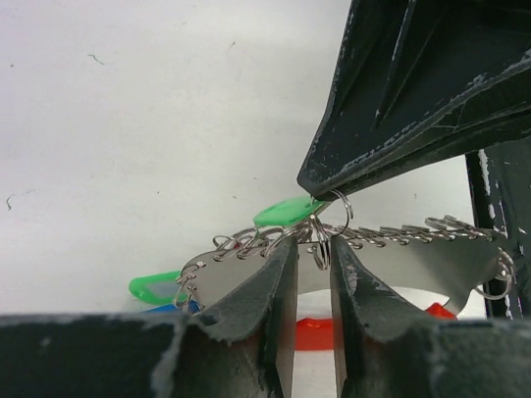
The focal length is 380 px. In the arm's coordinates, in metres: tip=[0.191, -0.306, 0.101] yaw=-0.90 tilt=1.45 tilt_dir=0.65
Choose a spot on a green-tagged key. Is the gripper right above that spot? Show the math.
Green-tagged key: pixel (294, 210)
Going straight down, the gripper lands at: (312, 244)
Gap right in the picture ~ -0.008 m
Gap up in the picture ~ 0.009 m
Picture right, in the arm's axes = (cos(yaw), sin(yaw)) = (cos(-0.90), sin(-0.90)) = (0.622, -0.783)
Picture up, in the arm's axes = (-sin(yaw), cos(yaw)) = (0.783, 0.622)
Move = gap right * picture right + gap up * picture up = -0.008 * (0.622, -0.783) + 0.009 * (0.783, 0.622) = (0.002, 0.012) m
Goal = tip + move = (0.191, -0.306) + (0.002, 0.012) = (0.193, -0.294) m
Length of the move = sqrt(0.002**2 + 0.012**2) = 0.012 m
Lined up (within 0.02 m)? 0.012 < 0.02, so yes
